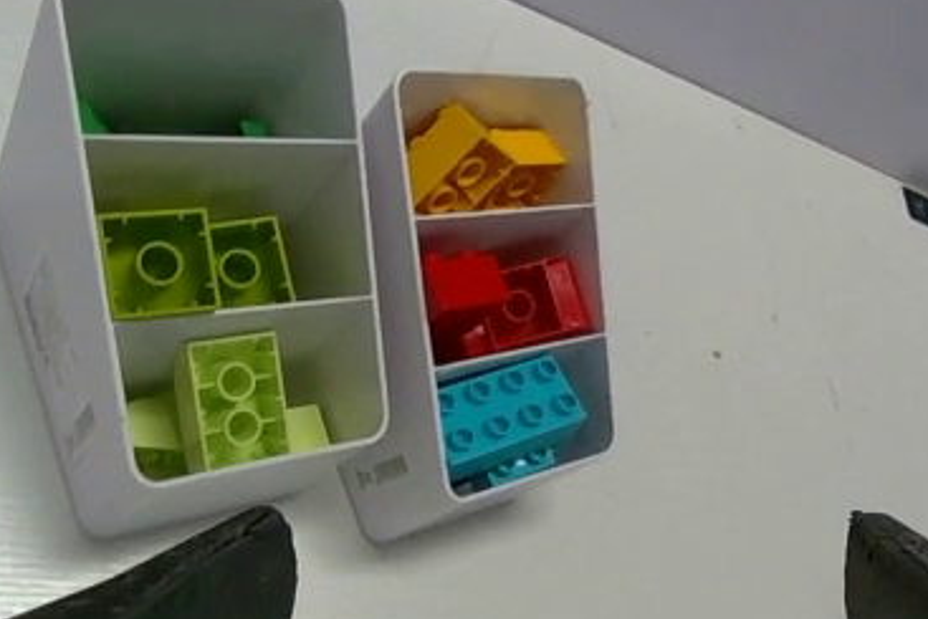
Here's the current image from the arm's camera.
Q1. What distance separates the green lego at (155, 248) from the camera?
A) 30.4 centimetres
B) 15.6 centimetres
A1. A

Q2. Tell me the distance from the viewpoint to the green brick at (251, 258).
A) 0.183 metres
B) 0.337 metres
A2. B

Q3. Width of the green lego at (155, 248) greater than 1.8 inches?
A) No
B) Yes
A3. A

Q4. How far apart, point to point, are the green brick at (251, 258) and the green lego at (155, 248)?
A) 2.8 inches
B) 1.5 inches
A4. B

